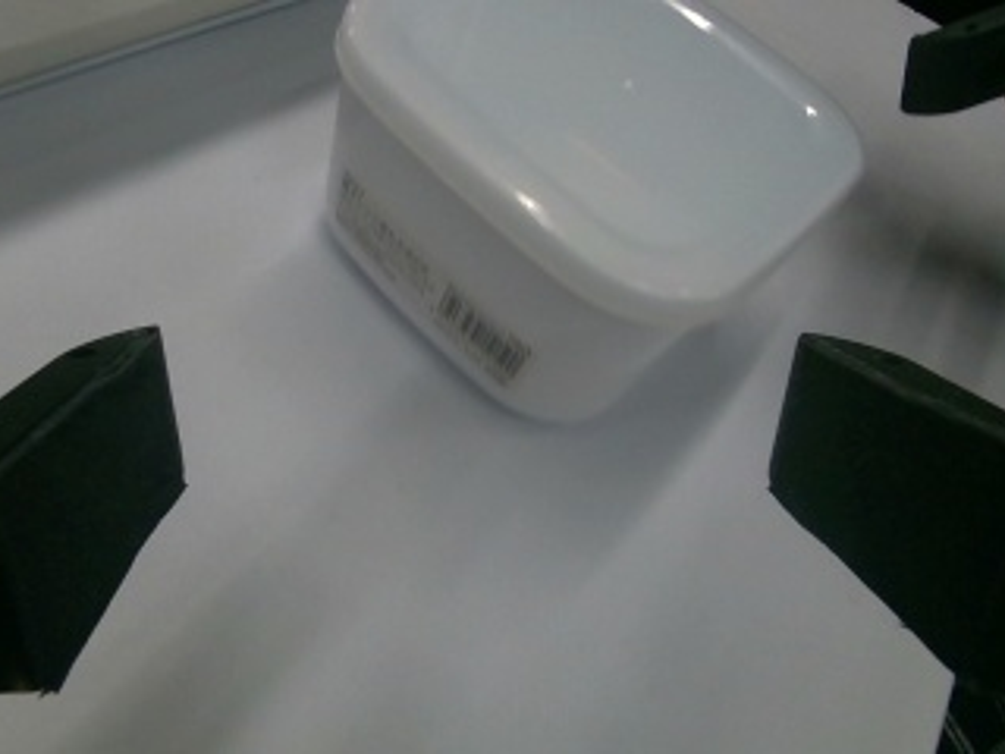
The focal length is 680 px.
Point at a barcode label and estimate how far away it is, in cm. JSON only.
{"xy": [491, 344], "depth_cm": 17.0}
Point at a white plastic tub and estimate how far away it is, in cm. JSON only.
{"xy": [535, 252], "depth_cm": 13.8}
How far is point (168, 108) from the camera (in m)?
0.214
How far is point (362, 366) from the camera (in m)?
0.182
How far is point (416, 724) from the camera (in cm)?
13.9
